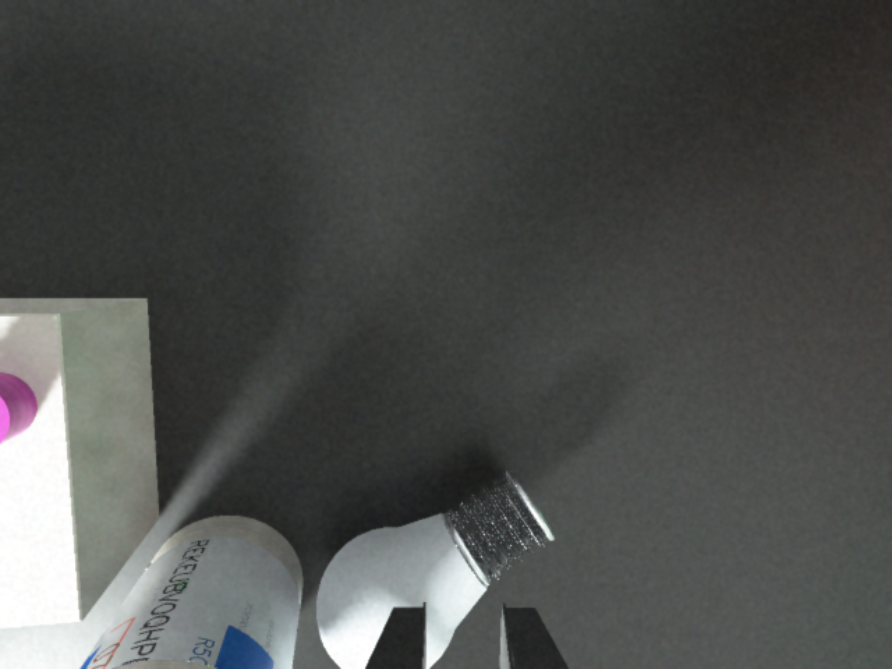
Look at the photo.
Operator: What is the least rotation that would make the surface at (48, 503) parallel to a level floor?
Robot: Roughly 0 degrees.
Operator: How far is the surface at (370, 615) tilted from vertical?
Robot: Roughly 62 degrees.
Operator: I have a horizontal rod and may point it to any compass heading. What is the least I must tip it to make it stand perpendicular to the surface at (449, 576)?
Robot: Roughly 69 degrees.
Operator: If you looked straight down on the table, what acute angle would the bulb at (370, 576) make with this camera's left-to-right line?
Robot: Roughly 32 degrees.
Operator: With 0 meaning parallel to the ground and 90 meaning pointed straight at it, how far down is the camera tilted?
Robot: Roughly 78 degrees.
